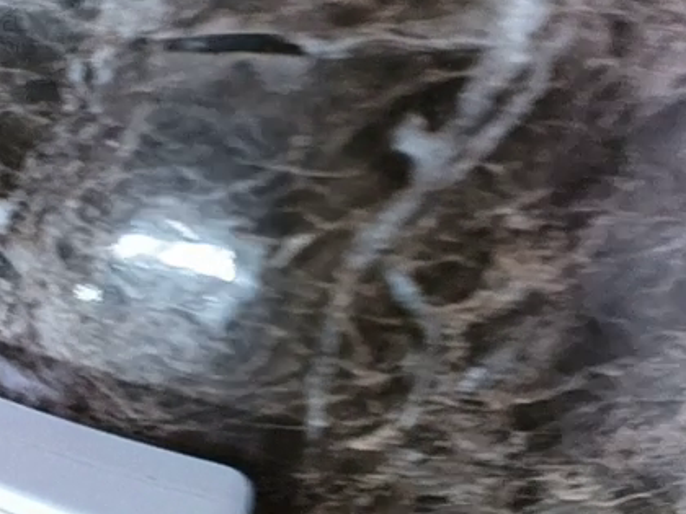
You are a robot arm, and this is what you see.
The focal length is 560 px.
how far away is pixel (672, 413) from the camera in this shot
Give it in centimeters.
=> 7.6 centimeters
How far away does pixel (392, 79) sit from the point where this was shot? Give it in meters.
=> 0.061 meters
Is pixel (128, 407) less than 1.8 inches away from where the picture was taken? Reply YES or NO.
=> NO
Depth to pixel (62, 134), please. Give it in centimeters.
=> 6.6 centimeters
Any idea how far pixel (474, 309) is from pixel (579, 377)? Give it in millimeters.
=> 20 millimeters
